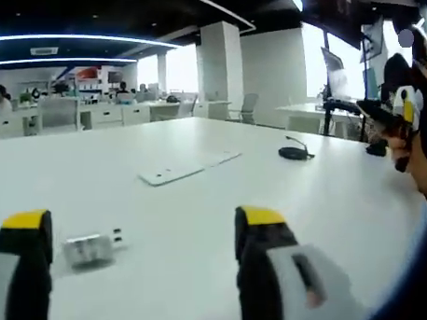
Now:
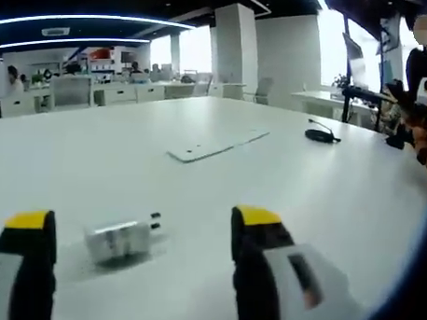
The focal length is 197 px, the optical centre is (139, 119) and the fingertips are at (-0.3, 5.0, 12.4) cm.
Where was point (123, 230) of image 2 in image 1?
[90, 240]
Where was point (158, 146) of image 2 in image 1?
[132, 171]
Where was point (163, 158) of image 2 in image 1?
[134, 181]
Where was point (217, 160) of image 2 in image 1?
[186, 182]
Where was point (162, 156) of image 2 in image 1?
[133, 180]
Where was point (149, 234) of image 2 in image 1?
[112, 245]
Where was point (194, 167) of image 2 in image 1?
[162, 190]
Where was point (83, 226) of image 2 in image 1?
[58, 235]
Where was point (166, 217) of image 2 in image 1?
[129, 232]
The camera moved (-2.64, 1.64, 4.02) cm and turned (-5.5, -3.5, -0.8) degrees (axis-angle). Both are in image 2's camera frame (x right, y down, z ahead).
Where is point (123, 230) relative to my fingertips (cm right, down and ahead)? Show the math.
Match in image 1: (90, 240)
Lens distortion: too large to triangulate
Estimated depth ≈ 12.2 cm
Right of the camera ≈ -1.1 cm
Down from the camera ≈ 7.7 cm
Offset = (right, down, depth) - fingertips = (-1.1, 7.7, 12.2) - (-0.3, 5.0, 12.4) = (-0.8, 2.7, -0.2) cm
Would the fingertips close on that exact spot? no
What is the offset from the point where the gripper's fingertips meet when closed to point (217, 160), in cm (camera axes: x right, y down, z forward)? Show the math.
Match in image 1: (186, 182)
Lens distortion: too large to triangulate
Estimated depth ≈ 29.8 cm
Right of the camera ≈ 12.7 cm
Down from the camera ≈ 6.5 cm
Offset = (right, down, depth) - fingertips = (12.7, 6.5, 29.8) - (-0.3, 5.0, 12.4) = (13.0, 1.5, 17.4) cm
Would the fingertips close on that exact spot? no
